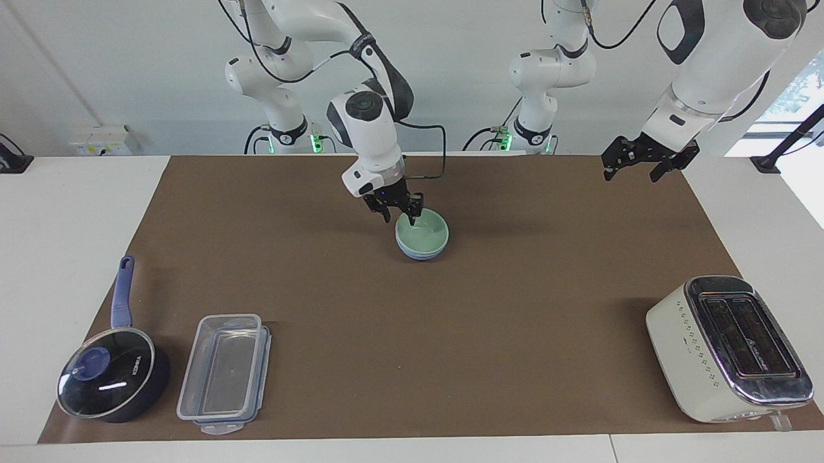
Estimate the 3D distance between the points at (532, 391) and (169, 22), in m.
1.752
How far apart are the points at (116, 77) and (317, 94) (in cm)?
82.4
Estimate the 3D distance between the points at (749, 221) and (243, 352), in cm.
139.8
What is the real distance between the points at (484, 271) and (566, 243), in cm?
24.5
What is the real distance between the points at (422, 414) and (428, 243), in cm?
41.1
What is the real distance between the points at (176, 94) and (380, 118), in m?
1.486
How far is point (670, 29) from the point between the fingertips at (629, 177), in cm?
27.8
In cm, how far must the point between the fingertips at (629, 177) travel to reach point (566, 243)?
32.1
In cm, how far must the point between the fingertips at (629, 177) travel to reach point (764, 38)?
32.7
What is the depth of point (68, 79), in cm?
164.5
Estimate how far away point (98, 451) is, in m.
0.758
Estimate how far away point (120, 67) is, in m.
1.622
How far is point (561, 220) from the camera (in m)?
1.106
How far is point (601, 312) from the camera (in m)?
0.946
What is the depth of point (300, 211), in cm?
111.0
